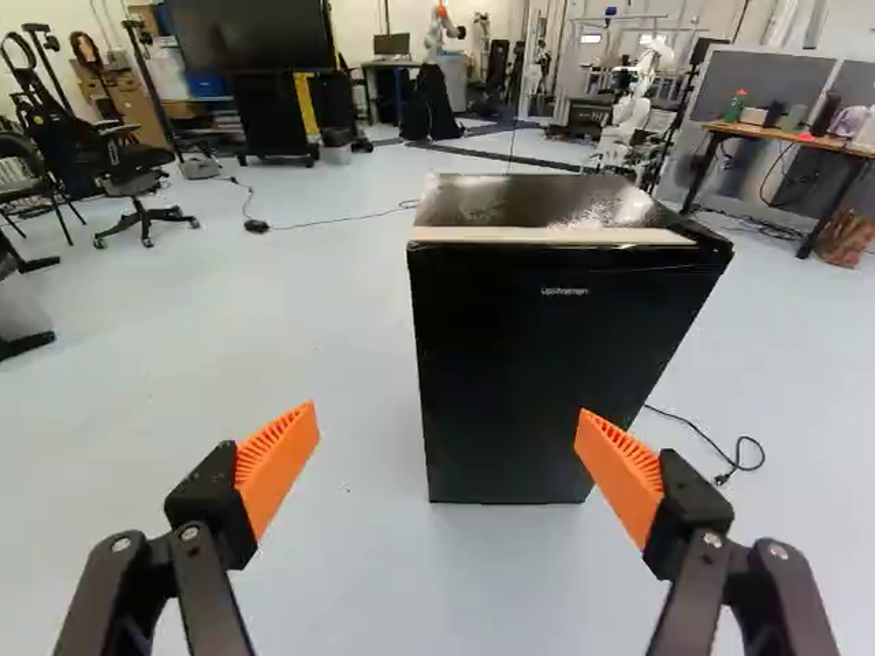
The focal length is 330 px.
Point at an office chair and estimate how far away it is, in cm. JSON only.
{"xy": [137, 178], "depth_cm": 194.7}
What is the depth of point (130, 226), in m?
2.426
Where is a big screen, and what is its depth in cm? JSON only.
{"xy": [254, 41], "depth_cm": 279.4}
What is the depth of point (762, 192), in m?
2.616
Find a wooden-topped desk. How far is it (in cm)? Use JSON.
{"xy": [779, 134], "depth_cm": 209.3}
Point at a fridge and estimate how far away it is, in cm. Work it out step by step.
Location: (547, 356)
Edge pixels: (414, 338), (682, 338)
Size in the image = 682 - 414 = 268 px
Actual size ≈ 44.9 cm
Depth = focal length · actual size / size in the image = 330 · 44.9 / 268 = 55.3 cm
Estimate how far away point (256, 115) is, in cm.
353.4
